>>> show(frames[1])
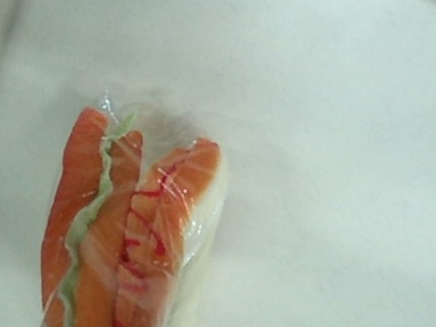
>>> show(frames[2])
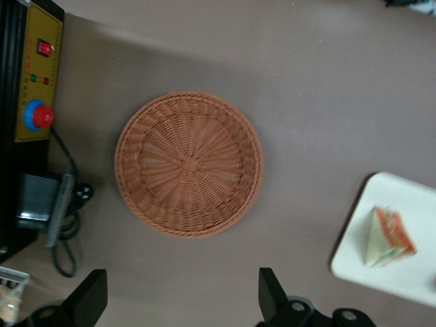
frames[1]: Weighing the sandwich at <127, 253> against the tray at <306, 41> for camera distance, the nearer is the sandwich.
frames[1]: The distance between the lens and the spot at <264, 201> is 236 mm.
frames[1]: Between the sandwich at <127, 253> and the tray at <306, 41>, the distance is 119 mm.
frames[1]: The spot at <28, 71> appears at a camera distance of 211 mm.
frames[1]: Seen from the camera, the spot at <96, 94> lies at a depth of 215 mm.
